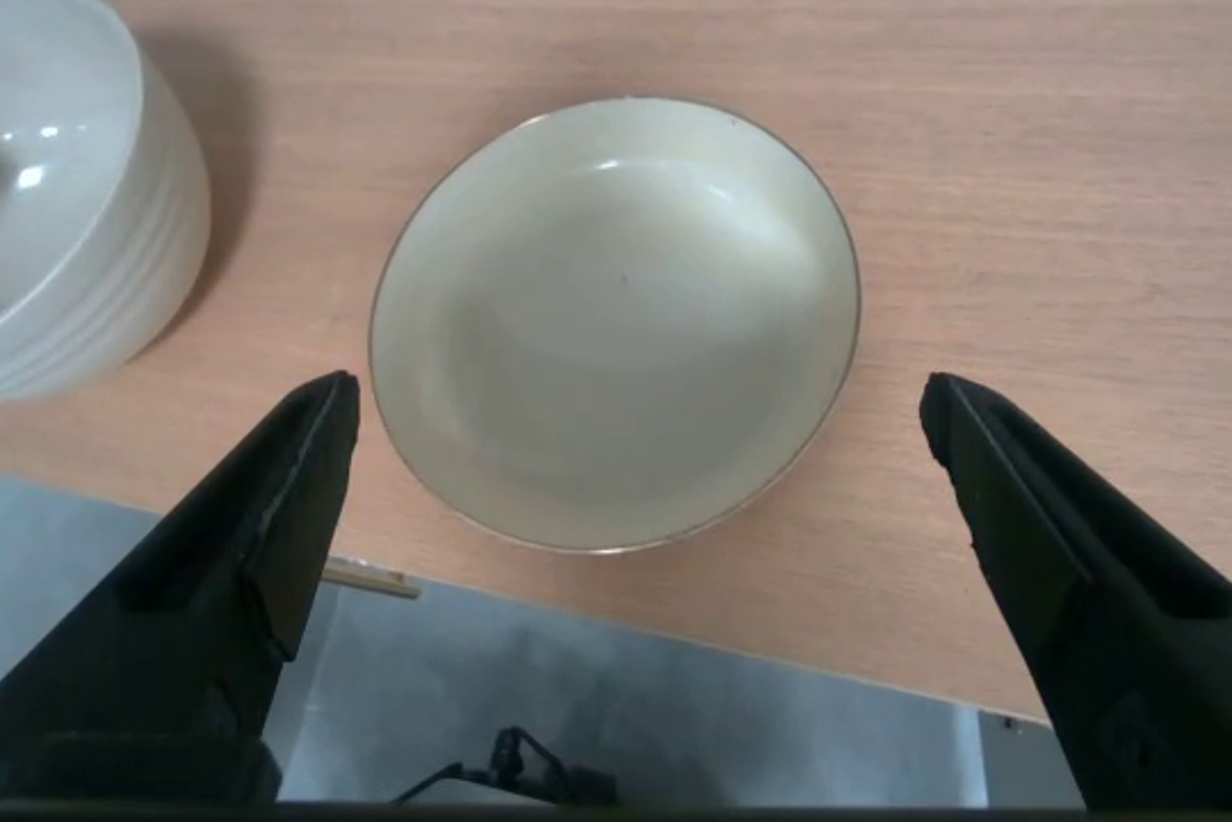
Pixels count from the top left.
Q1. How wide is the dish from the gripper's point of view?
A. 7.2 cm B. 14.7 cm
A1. B

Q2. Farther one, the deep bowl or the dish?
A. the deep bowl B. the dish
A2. A

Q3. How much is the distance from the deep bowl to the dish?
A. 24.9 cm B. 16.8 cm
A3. A

